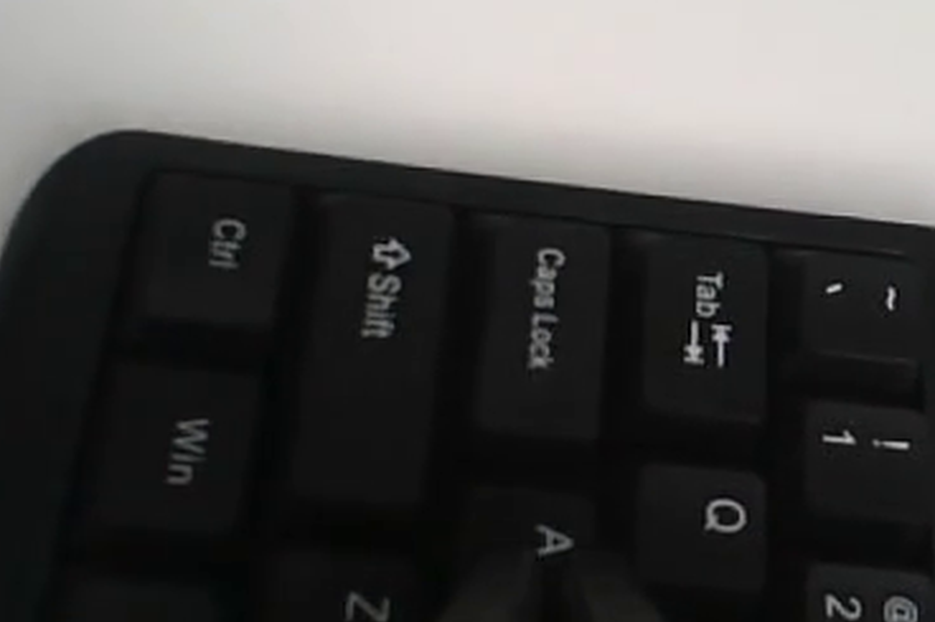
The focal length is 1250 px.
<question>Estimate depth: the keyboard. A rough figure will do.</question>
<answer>I'd estimate 0.14 metres.</answer>
